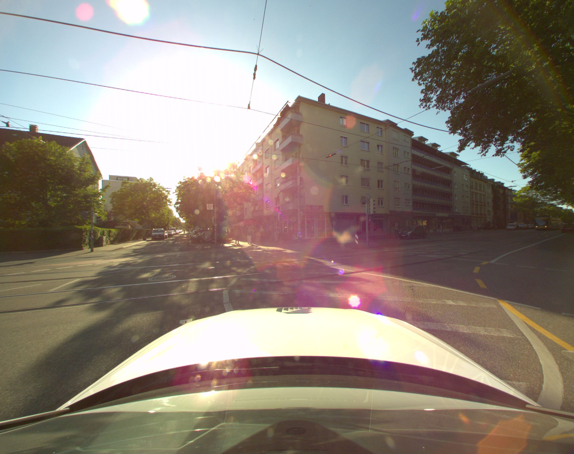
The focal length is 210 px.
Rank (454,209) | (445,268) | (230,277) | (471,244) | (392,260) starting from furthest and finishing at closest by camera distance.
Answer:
(454,209)
(471,244)
(392,260)
(445,268)
(230,277)

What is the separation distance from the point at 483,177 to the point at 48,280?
86829mm

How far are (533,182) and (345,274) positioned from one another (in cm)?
6311

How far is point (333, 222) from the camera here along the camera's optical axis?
2903cm

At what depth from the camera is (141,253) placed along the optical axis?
15.7 metres

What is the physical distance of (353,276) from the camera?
6909 mm

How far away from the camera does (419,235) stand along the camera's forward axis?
2711cm

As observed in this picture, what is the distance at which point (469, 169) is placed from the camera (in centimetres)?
5597

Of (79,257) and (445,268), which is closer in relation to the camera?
(445,268)

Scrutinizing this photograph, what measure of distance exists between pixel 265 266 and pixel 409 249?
10.5 m

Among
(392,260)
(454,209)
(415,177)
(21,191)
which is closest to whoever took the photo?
(392,260)

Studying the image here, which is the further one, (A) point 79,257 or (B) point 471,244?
(B) point 471,244

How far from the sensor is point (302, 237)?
26.9 metres

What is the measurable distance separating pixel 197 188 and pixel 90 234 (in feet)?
32.6

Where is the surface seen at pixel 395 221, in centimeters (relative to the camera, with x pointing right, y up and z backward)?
(1690, 73, -3480)

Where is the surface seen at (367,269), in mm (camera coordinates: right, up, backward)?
(2820, -1599, -7931)

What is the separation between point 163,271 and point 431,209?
156ft

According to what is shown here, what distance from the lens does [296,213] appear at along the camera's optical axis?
25464mm

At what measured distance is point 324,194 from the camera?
28.4m

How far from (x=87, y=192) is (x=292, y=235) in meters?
22.6

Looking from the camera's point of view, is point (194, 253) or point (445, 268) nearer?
point (445, 268)

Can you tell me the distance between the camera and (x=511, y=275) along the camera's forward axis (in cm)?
675

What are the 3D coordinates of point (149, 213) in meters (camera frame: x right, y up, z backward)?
(-35.18, 3.06, -53.35)
